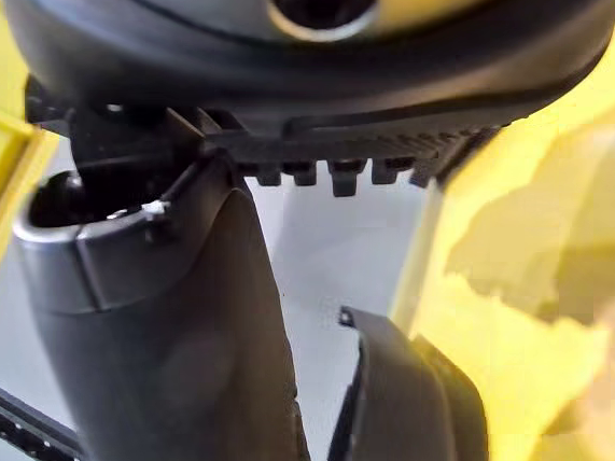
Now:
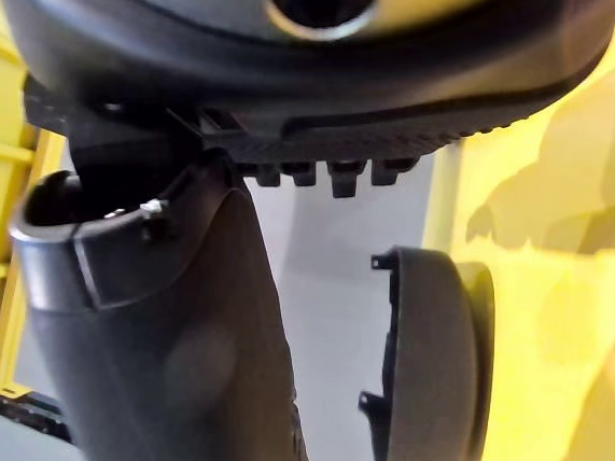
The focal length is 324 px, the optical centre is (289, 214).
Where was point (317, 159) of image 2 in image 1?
on the gripper
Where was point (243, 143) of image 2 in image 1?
on the gripper
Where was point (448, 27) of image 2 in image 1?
on the gripper
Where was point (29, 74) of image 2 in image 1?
on the gripper
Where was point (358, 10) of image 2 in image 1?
on the gripper
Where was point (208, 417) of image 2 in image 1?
on the gripper
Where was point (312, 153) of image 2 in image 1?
on the gripper
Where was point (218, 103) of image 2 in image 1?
on the gripper
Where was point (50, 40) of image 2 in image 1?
on the gripper
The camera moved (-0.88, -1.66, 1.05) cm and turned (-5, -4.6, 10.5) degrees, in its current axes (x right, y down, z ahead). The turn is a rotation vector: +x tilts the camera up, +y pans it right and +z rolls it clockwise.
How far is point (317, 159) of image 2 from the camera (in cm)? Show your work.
Same point in image 1: it moves with the camera, so can't triangulate
Estimated depth ≈ 8.1 cm
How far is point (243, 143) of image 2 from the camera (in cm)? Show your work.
Same point in image 1: it moves with the camera, so can't triangulate
Estimated depth ≈ 7.4 cm
